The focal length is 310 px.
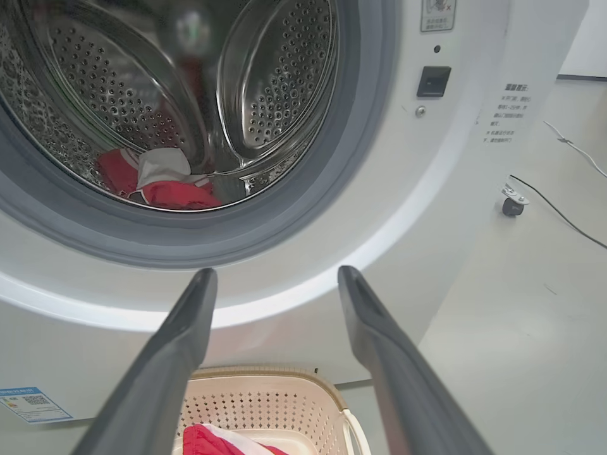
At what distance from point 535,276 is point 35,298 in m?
0.94

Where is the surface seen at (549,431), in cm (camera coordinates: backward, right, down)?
(-46.7, 37.2, 30.8)

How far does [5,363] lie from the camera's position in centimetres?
27.5

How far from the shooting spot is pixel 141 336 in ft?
0.97

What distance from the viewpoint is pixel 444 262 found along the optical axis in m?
0.33

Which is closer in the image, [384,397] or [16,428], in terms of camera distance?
[384,397]

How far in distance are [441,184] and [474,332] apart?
1.538 ft

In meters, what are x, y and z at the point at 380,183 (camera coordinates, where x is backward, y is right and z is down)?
(-0.271, 0.065, -0.036)

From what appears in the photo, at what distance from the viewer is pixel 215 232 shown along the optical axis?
0.28 metres

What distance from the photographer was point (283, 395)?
370 mm

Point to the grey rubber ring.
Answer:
(348,157)

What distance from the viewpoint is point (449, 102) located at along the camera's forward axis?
23.8 centimetres

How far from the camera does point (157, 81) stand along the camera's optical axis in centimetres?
49.9

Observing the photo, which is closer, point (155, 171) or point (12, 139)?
point (12, 139)

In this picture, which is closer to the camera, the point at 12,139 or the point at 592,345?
the point at 12,139

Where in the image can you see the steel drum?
(121, 94)

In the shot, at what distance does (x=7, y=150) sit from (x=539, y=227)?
3.763ft

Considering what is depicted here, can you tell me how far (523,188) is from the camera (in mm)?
1104

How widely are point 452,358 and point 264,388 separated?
14.37 inches
